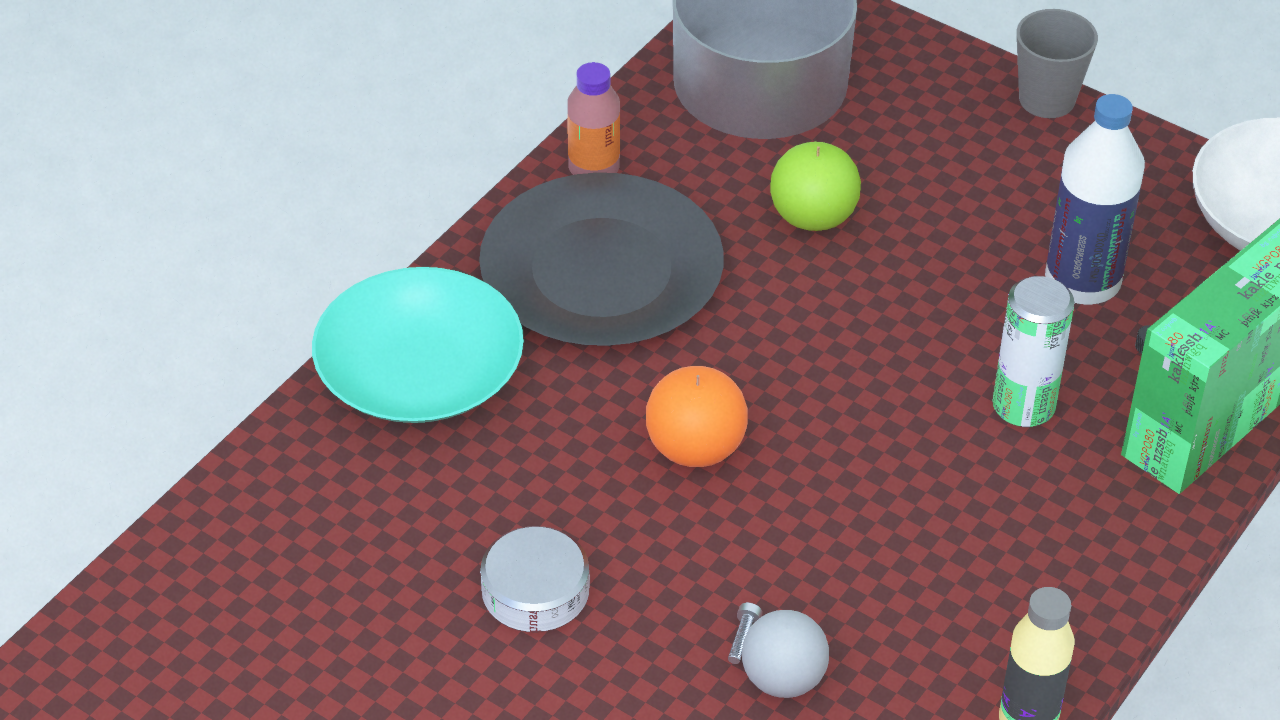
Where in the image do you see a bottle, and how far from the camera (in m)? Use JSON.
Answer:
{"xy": [1039, 659], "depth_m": 1.985}

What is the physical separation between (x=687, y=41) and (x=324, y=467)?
1.771ft

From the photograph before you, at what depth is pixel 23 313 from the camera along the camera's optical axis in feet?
11.37

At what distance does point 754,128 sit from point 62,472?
3.850ft

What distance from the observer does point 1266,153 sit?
97.39 inches

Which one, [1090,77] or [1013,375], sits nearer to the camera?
[1013,375]

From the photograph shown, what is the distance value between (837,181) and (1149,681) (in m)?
0.96

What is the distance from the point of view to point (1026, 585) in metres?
2.16

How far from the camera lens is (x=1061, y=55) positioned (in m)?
2.55

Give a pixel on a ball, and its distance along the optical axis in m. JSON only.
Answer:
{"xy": [785, 653], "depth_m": 2.039}

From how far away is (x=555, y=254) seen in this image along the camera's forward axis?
2.40 meters

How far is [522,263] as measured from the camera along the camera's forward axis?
2391 millimetres

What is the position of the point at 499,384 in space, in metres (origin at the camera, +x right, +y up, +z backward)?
(-0.117, -0.020, -2.259)

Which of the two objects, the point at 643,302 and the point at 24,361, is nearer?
the point at 643,302

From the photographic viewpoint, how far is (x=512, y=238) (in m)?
2.41

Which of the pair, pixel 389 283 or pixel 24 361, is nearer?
pixel 389 283

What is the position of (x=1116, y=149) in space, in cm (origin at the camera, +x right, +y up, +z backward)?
(39.6, 17.5, -225.8)

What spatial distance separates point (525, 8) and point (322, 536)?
181.3 centimetres

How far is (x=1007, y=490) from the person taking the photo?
87.69 inches
